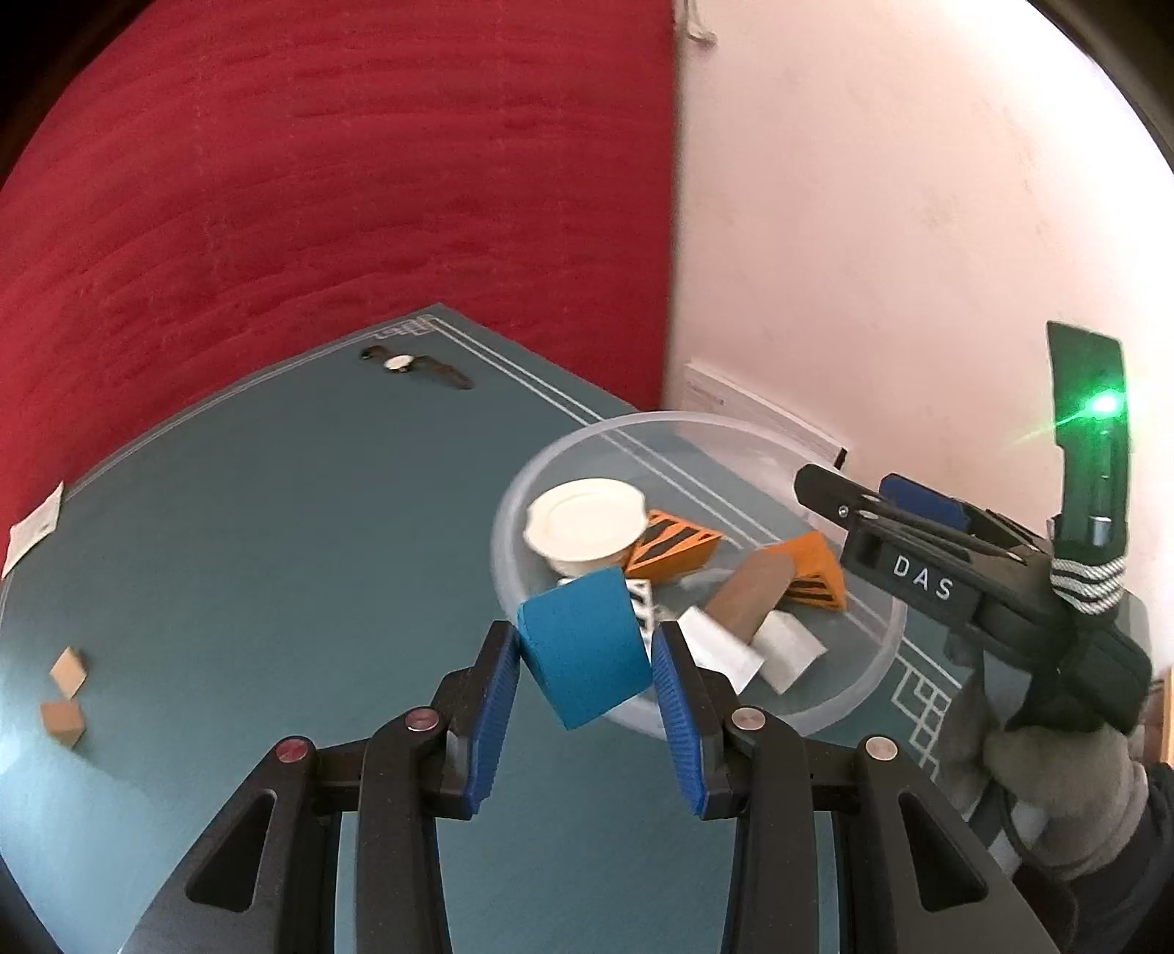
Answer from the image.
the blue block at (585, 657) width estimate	3.0 cm
